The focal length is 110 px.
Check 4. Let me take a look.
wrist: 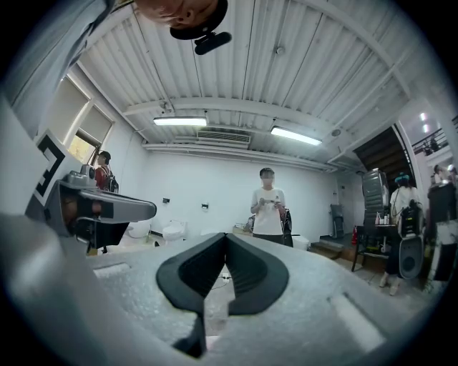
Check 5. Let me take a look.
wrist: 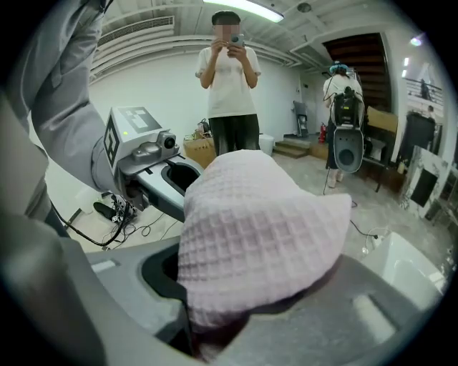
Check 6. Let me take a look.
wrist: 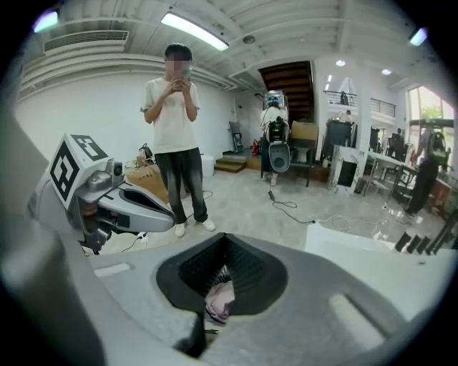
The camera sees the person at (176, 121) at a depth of 0.70 metres.
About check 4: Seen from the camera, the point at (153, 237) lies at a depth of 2.33 metres.
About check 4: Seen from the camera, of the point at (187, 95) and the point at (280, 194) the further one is the point at (187, 95).
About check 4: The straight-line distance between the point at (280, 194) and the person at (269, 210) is 0.27 metres.
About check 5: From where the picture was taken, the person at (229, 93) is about 0.61 metres away.
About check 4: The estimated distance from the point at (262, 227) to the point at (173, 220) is 2.22 metres.
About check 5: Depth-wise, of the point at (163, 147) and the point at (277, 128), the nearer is the point at (163, 147).
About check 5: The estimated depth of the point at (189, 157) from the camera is 1.49 metres.
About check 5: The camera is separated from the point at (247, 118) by 0.67 metres.
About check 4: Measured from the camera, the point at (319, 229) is 2.57 metres away.
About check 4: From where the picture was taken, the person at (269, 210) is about 1.21 metres away.
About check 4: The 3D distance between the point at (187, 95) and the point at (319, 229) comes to 4.82 metres.
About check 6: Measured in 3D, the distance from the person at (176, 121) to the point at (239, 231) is 1.15 metres.
